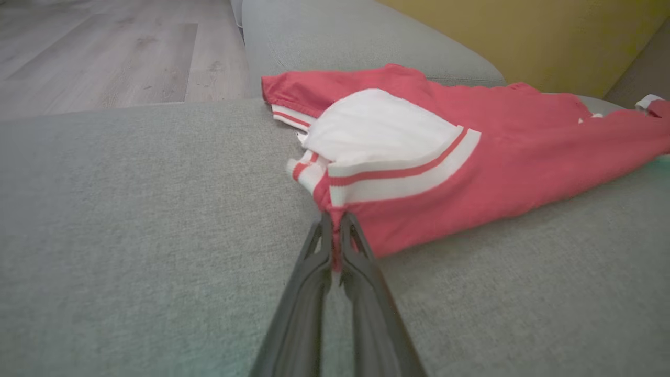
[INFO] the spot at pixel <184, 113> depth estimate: 23.2 cm
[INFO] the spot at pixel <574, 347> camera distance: 11.4 cm
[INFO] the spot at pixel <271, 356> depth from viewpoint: 5.3 cm
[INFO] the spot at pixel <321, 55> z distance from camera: 46.3 cm
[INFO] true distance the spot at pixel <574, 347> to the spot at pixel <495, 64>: 77.6 cm
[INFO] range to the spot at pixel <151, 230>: 13.3 cm
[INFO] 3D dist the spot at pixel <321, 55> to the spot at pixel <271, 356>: 50.7 cm
